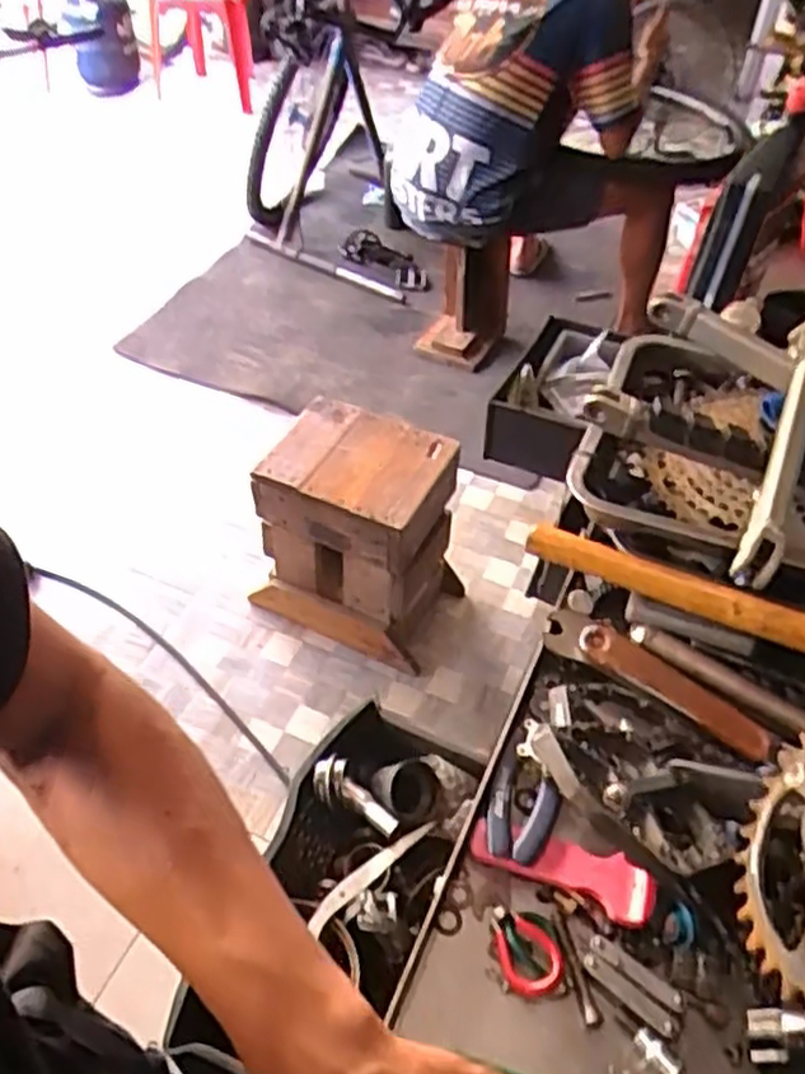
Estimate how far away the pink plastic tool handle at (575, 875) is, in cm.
56.5
